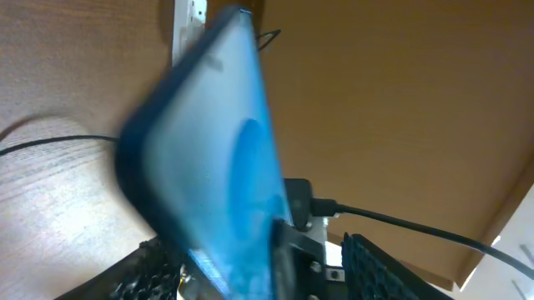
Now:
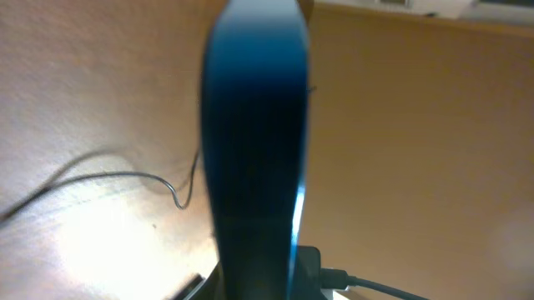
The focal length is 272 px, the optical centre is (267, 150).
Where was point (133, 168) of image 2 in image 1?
[87, 132]
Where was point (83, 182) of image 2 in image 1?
[29, 151]
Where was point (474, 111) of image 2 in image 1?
[440, 51]
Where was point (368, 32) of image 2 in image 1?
out of view
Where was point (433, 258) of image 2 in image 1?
[401, 196]
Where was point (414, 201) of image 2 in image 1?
[383, 145]
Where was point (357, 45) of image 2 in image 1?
out of view
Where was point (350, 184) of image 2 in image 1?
[322, 134]
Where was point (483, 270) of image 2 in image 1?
[444, 202]
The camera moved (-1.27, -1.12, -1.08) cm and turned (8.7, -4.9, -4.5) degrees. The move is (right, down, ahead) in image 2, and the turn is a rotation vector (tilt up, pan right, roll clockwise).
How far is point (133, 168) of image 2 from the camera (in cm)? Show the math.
Match in image 1: (87, 132)
Lens distortion: small
Corrected for the turn = (87, 132) rotated by (-8.7, 4.9, 4.5) degrees = (119, 161)
Parallax in x = 119 - 133 = -14 px
Pixels from centre = 119 - 267 = -148 px
Depth = (focal length * move right - pixels from centre * move ahead) / parallax = (272 * (-1.27) - (-148) * (-1.08)) / (-14) = (-345.44 - 159.84) / (-14) = -505.28 / (-14) = 36.1 cm
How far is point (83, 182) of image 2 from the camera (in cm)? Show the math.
Match in image 1: (29, 151)
Lens distortion: small
Corrected for the turn = (29, 151) rotated by (-8.7, 4.9, 4.5) degrees = (65, 174)
Parallax in x = 65 - 83 = -18 px
Pixels from centre = 65 - 267 = -202 px
Depth = (focal length * move right - pixels from centre * move ahead) / parallax = (272 * (-1.27) - (-202) * (-1.08)) / (-18) = (-345.44 - 218.16) / (-18) = -563.6 / (-18) = 31.3 cm
